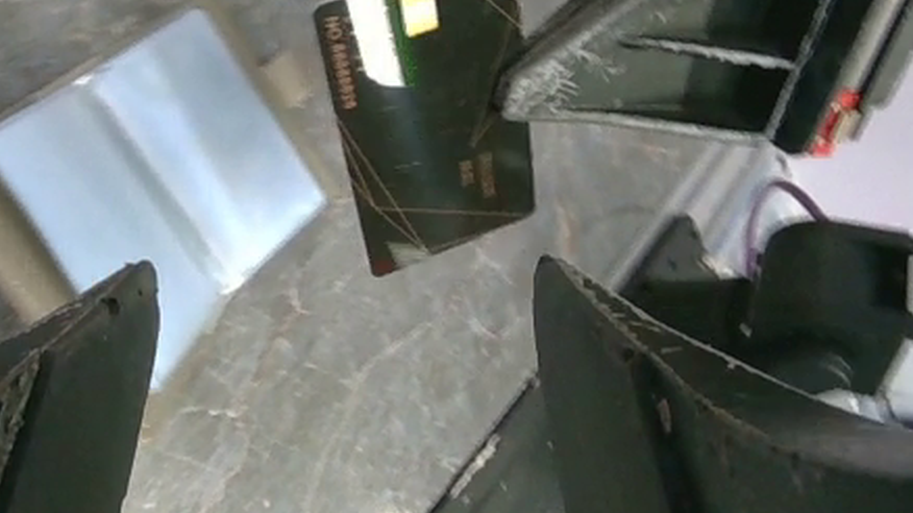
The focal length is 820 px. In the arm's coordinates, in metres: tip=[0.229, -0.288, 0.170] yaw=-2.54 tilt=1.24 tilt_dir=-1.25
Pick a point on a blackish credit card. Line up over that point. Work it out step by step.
Blackish credit card: pixel (417, 46)
Where the gripper would land: (30, 337)
Gap right in the picture ≈ 0.038 m
Gap up in the picture ≈ 0.065 m
Picture right, in the arm's axes = (cos(yaw), sin(yaw)) = (cos(-2.54), sin(-2.54)) = (-0.824, -0.566)
Picture up, in the arm's axes = (-sin(yaw), cos(yaw)) = (0.566, -0.824)
Move = gap right · picture right + gap up · picture up = 0.038 · (-0.824, -0.566) + 0.065 · (0.566, -0.824) = (0.005, -0.075) m
Goal = tip + move = (0.229, -0.288) + (0.005, -0.075) = (0.234, -0.363) m
Length of the move = √(0.005² + (-0.075)²) = 0.075 m
Already lined up (within 0.02 m)? 0.075 ≥ 0.02, so no
